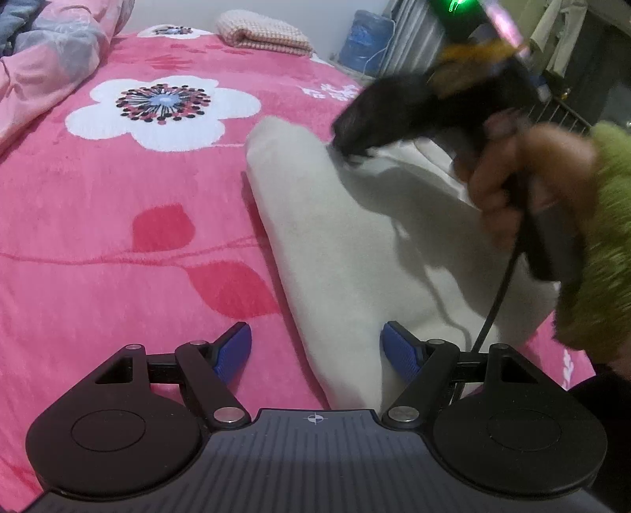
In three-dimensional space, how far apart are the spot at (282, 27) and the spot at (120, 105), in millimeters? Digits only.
588
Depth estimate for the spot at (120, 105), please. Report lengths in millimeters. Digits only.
266
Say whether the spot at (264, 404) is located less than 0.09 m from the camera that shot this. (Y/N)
N
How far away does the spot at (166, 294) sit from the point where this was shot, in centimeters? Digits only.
15.7
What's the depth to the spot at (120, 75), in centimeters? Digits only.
32.3
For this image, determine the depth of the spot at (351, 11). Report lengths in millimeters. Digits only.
1266
